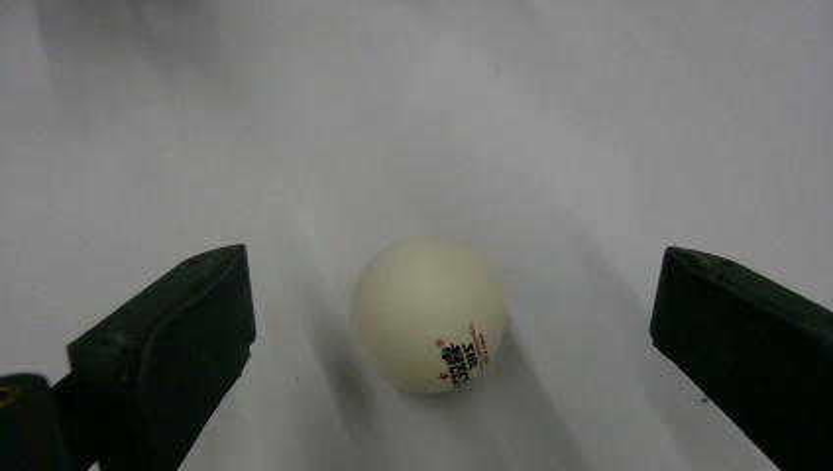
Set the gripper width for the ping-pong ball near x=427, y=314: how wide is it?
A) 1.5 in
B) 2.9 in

A

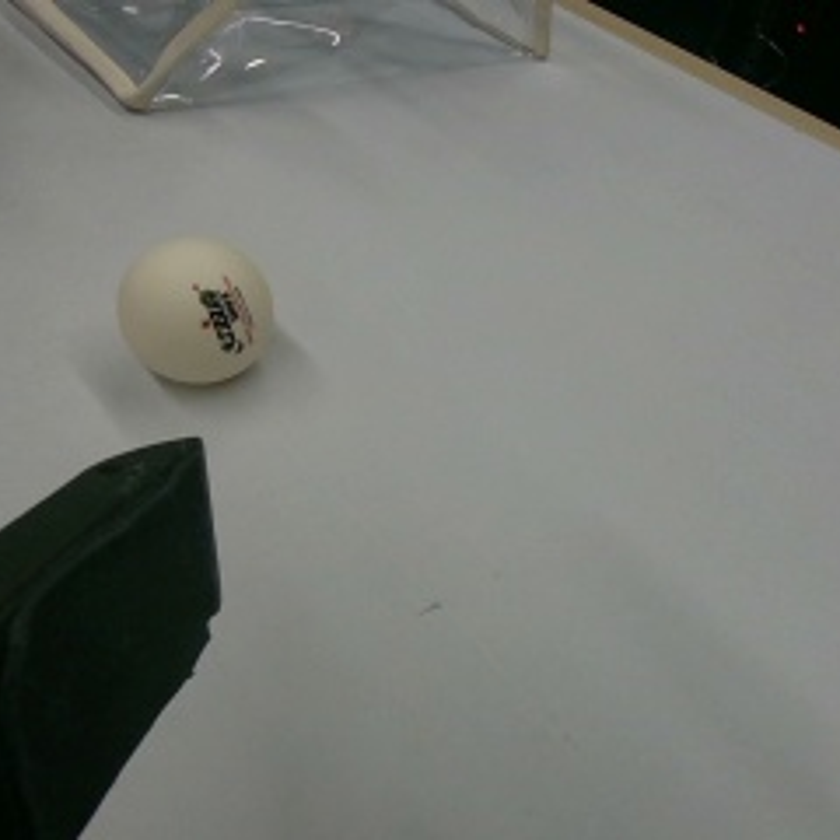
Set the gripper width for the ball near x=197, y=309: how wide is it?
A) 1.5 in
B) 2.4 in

A

